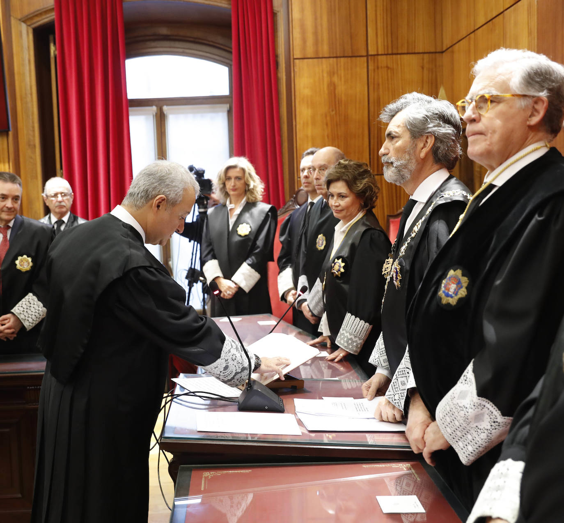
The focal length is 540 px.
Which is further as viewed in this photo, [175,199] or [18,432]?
[18,432]

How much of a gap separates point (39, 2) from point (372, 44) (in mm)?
3012

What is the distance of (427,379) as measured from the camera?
4.21 feet

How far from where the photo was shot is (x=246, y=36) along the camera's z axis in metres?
4.98

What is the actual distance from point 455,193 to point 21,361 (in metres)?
2.32

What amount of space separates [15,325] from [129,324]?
168 centimetres

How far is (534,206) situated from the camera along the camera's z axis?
3.55ft

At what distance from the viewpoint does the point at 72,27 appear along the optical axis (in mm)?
4949

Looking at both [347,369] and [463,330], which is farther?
[347,369]

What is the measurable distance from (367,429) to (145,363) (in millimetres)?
713

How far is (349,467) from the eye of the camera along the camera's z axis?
4.34 feet

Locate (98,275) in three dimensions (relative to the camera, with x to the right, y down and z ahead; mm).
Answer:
(-545, 40, 1616)

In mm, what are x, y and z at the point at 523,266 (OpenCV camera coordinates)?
(466, 10, 1049)

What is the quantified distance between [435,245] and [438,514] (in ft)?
2.41

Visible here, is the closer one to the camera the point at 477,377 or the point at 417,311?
the point at 477,377

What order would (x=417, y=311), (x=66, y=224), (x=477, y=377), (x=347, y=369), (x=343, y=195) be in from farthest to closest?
(x=66, y=224) > (x=343, y=195) > (x=347, y=369) > (x=417, y=311) > (x=477, y=377)

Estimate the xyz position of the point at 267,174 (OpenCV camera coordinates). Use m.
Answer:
(-0.14, -0.82, 5.12)

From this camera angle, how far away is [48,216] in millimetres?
4250

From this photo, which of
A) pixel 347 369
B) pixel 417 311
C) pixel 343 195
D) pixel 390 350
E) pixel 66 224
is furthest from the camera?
pixel 66 224

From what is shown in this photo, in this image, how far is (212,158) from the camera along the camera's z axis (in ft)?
19.1

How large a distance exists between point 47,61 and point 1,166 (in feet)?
3.89

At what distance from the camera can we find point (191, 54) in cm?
569

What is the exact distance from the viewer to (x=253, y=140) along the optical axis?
5141 mm
